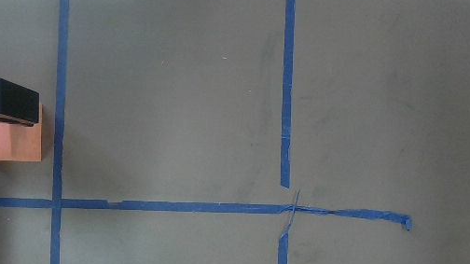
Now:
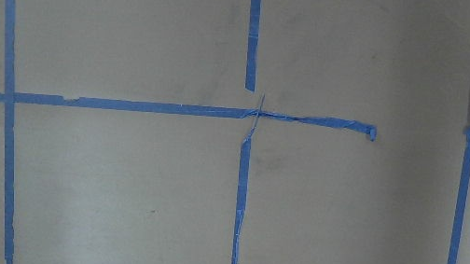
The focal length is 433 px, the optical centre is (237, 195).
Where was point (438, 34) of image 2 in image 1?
[463, 126]
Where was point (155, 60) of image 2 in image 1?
[193, 163]
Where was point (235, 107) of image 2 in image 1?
[271, 204]
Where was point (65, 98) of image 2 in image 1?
[109, 202]
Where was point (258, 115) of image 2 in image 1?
[294, 210]
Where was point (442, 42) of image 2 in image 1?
[468, 133]
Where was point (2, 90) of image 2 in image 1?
[50, 198]
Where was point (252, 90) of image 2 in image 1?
[287, 186]
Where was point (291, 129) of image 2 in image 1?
[327, 222]
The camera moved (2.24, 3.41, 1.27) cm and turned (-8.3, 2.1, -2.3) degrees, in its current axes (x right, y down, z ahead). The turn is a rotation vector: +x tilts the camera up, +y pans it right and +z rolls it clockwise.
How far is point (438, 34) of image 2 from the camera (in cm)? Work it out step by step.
In image 1: (463, 126)
Lens distortion: small
Without the rotation = (463, 126) rotated by (8.3, -2.1, 2.3) degrees = (454, 71)
Disparity in y = 71 - 34 = 37 px
Pixels from centre = 71 - 195 = -124 px
Depth = (focal length * move down - pixels from centre * move ahead) / disparity = (433 * 3.41 - (-124) * 1.27) / 37 = (1476.53 - (-157.48)) / 37 = 1634.01 / 37 = 44.2 cm
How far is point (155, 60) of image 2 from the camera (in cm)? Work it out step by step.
In image 1: (193, 163)
Lens distortion: small
Without the rotation = (193, 163) rotated by (8.3, -2.1, 2.3) degrees = (178, 96)
Disparity in y = 96 - 60 = 36 px
Pixels from centre = 96 - 195 = -99 px
Depth = (focal length * move down - pixels from centre * move ahead) / disparity = (433 * 3.41 - (-99) * 1.27) / 36 = (1476.53 - (-125.73)) / 36 = 1602.26 / 36 = 44.5 cm
